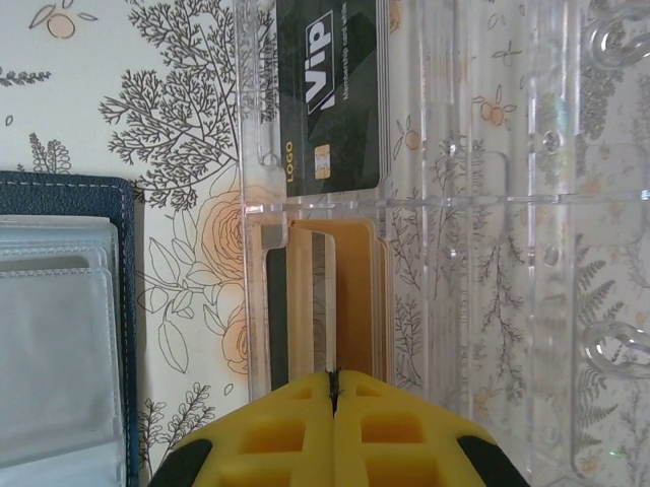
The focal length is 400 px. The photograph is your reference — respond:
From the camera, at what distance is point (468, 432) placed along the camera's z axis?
0.211ft

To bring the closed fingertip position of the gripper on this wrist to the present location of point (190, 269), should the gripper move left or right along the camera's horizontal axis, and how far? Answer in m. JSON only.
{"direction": "left", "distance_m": 0.051}

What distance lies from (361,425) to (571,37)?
0.872 ft

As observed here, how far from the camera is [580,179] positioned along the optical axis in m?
0.245

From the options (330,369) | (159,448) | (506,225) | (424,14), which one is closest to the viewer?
(330,369)

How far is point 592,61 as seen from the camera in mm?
245

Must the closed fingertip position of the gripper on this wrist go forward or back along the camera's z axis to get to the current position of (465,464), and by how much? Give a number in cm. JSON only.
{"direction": "back", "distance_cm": 3.7}

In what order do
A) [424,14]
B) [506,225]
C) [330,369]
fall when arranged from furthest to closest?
[506,225] → [424,14] → [330,369]

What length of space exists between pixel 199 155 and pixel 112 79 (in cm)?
3.6

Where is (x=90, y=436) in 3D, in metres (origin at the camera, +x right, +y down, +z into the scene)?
(-0.074, 0.060, 0.122)

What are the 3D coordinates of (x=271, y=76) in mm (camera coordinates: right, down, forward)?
(-22, -65, 153)

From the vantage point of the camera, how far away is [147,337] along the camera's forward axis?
0.138 metres

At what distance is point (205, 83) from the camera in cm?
14.3

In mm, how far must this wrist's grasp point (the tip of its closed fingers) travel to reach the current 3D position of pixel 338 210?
57

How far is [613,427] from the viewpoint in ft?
0.906

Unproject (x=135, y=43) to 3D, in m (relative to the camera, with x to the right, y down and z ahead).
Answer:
(-0.065, -0.067, 0.132)

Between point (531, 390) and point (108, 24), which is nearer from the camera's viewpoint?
point (108, 24)

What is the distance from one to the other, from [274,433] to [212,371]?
0.281ft

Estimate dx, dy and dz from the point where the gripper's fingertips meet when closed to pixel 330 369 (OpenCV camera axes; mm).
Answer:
(0, 3, 27)

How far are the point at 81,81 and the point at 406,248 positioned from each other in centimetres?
14.2

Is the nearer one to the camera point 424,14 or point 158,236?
point 158,236

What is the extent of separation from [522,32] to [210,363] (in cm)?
23.1

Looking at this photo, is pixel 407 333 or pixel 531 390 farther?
pixel 531 390

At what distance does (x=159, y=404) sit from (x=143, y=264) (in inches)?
2.00

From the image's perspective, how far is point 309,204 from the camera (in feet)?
0.457

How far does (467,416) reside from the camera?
210 mm

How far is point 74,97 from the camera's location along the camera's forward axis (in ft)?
0.411
